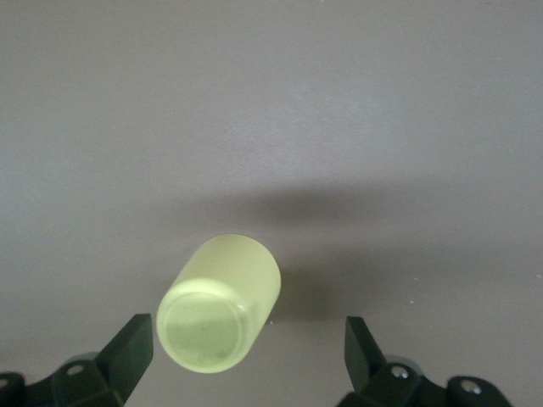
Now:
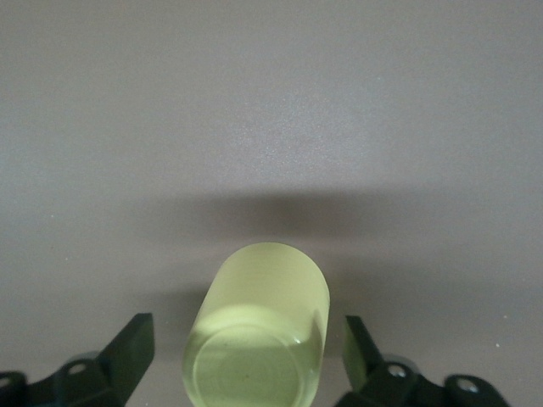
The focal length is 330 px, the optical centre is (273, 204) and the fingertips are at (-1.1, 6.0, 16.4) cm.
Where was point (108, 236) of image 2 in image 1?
[101, 237]
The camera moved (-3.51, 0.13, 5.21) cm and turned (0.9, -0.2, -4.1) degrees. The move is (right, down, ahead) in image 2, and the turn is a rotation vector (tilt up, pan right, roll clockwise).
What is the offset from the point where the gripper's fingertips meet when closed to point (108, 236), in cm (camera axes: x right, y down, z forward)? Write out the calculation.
In image 1: (101, 237)
Lens distortion: small
With the camera's turn undone = (101, 237) rotated by (-0.9, 0.2, 4.1) degrees = (100, 230)
Parallax in x = 100 - 108 = -8 px, too small to triangulate
Depth by eye ≈ 21.6 cm
Right of the camera = (x - centre x) × depth / focal length = (108 - 273) × 21.6 / 330 = -10.8 cm
Down from the camera = (y - centre y) × depth / focal length = (236 - 204) × 21.6 / 330 = 2.1 cm
From the fingertips = (right, down, depth) - fingertips = (-10.8, 2.1, 21.6) - (-1.1, 6.0, 16.4) = (-9.7, -3.9, 5.2) cm
Would the fingertips close on that exact spot? no
